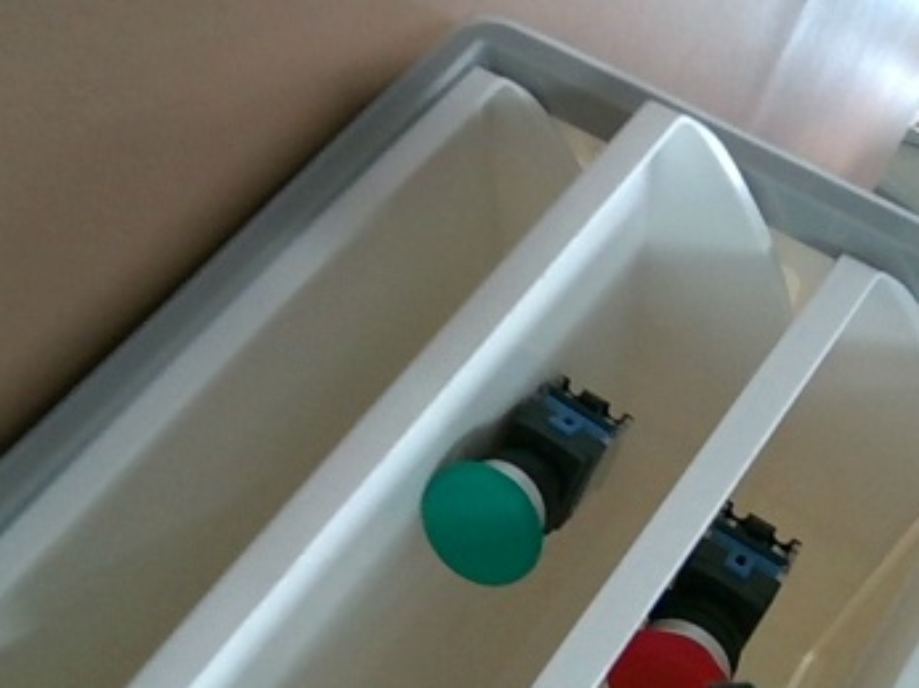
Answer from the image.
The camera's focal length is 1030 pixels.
Find the true width of the green-capped button at pixel column 487, row 519.
A: 3.6 centimeters B: 13.0 centimeters C: 6.8 centimeters

A

What's the depth of the green-capped button at pixel column 487, row 519 in this frame?
A: 29.5 centimeters B: 57.3 centimeters C: 7.8 centimeters D: 15.2 centimeters

A

Next, the distance between the green-capped button at pixel column 487, row 519 and the red-capped button at pixel column 673, row 684.
A: 3.6 centimeters B: 12.7 centimeters C: 23.9 centimeters D: 6.8 centimeters

D

